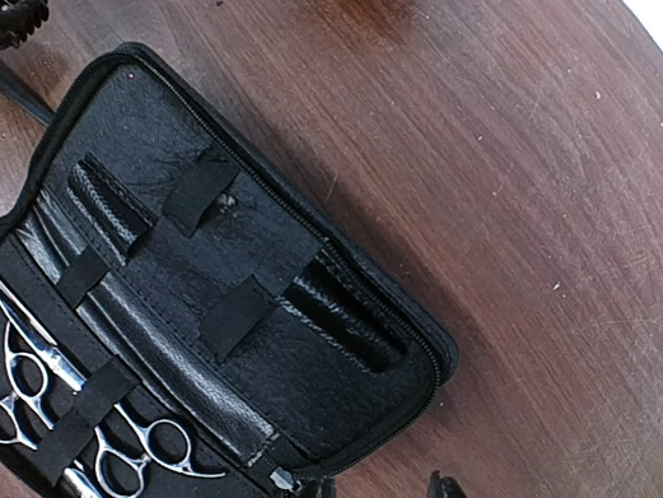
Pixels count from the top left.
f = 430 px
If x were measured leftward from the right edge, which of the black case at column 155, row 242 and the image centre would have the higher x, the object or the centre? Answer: the object
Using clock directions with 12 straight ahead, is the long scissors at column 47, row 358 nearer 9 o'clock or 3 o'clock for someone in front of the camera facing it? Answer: 3 o'clock
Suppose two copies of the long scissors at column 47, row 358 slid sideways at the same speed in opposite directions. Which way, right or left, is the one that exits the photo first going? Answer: left
